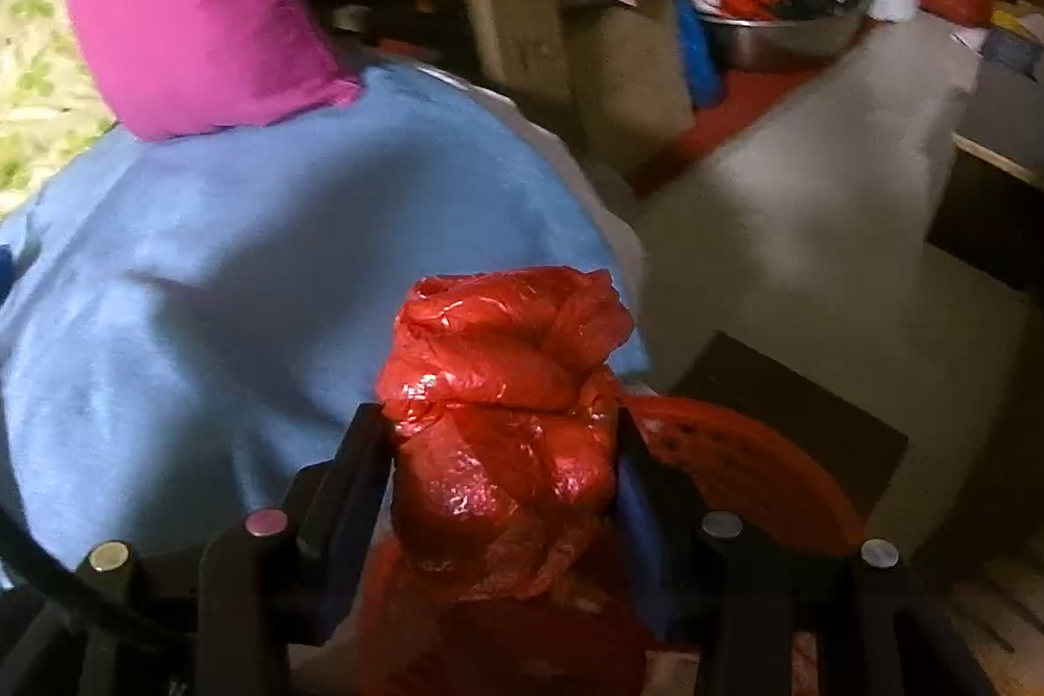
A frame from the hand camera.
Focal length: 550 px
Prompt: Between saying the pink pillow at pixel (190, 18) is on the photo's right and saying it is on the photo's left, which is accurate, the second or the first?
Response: the second

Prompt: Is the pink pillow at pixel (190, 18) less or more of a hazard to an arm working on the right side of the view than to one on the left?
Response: less

